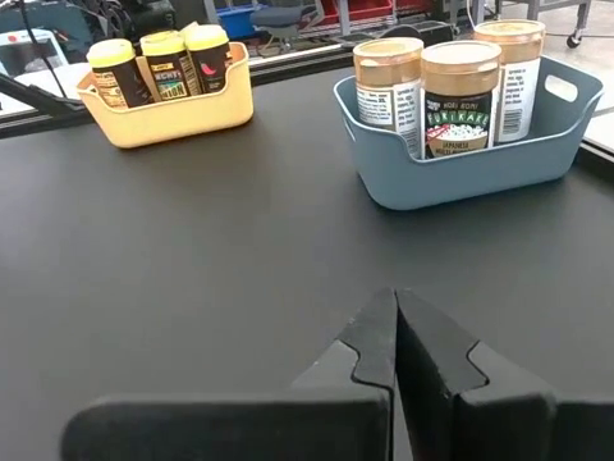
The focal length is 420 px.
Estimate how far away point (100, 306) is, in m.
0.287
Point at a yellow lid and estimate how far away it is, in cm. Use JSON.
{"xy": [109, 53], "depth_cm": 46.5}
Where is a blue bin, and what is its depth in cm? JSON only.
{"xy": [411, 183], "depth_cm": 31.9}
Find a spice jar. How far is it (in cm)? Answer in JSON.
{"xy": [459, 63], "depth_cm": 28.5}
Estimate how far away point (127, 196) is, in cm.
41.3
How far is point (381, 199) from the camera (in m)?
0.339
